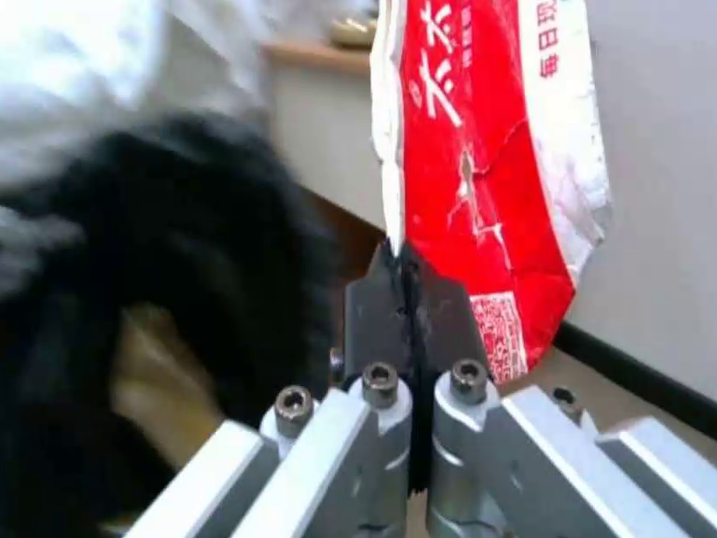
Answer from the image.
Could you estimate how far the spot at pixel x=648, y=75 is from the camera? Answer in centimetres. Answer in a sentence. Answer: The spot at pixel x=648, y=75 sits 65.4 cm from the camera.
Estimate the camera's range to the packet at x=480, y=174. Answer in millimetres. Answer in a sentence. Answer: The packet at x=480, y=174 is at a depth of 158 mm.
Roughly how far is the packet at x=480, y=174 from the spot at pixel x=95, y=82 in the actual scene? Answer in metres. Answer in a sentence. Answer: The actual distance between the packet at x=480, y=174 and the spot at pixel x=95, y=82 is close to 0.610 m.
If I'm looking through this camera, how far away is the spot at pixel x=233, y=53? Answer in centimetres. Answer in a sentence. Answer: Seen from the camera, the spot at pixel x=233, y=53 lies at a depth of 63.5 cm.
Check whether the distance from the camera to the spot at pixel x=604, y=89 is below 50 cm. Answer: No
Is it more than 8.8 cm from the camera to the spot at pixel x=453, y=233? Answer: Yes
